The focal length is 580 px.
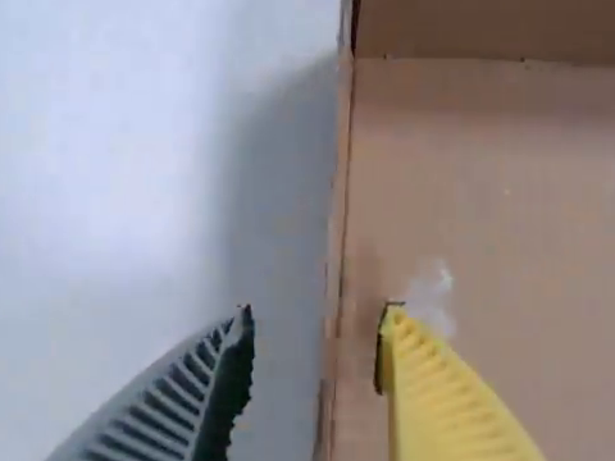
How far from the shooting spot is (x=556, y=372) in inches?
6.67

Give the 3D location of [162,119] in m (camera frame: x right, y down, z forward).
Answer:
(-0.047, -0.036, 0.188)

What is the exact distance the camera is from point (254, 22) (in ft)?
0.64

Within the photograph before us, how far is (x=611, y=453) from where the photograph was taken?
164mm

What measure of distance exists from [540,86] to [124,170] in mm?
136

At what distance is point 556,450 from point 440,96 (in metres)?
0.11

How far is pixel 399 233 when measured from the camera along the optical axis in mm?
178

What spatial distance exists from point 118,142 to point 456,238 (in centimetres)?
11.2

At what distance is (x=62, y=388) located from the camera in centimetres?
17.1

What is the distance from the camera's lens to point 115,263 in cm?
17.9

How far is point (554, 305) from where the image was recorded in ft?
0.57

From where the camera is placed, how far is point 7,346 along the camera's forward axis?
17.6cm

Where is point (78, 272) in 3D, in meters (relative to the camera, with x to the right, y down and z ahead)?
(-0.071, 0.013, 0.179)

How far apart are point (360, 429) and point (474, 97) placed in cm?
11.0

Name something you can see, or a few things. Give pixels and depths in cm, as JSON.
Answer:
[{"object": "cardboard box", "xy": [525, 185], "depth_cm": 18.2}, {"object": "desk", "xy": [77, 121], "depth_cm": 18.9}]
